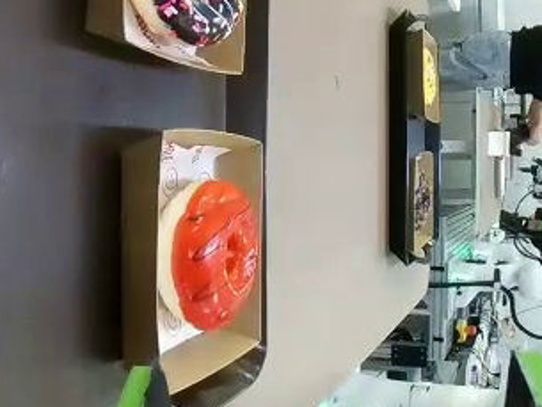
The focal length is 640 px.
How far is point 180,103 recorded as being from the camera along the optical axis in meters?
0.414

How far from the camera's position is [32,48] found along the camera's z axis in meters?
0.292

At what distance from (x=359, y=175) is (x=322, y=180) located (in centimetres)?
13.7

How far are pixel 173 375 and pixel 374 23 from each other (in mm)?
606

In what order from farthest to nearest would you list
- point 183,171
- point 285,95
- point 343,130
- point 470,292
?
point 470,292 > point 343,130 > point 285,95 > point 183,171

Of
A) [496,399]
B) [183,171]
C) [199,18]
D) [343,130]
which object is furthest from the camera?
[496,399]

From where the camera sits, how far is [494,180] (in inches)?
111.81

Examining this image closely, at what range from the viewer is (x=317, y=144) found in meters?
0.650

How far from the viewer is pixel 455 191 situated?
2.663m

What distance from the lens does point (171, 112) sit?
0.403 metres

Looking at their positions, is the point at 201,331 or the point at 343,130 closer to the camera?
the point at 201,331

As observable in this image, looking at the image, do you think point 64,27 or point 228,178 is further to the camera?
point 228,178

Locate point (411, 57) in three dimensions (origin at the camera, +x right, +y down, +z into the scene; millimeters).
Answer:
(210, -220, 938)

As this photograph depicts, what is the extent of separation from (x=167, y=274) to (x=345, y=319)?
0.429 m

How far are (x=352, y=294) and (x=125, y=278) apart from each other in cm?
45.4

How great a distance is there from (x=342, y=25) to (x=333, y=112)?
0.352 feet

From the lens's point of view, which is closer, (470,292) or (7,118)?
(7,118)

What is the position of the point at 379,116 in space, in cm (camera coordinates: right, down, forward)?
(14.8, -11.9, 86.8)

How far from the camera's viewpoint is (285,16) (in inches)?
22.44

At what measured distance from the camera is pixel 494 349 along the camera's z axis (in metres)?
2.961

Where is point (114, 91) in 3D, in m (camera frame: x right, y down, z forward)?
(-0.089, -0.061, 0.351)

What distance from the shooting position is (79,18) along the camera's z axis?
0.320 metres

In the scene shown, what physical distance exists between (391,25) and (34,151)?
73.8 cm
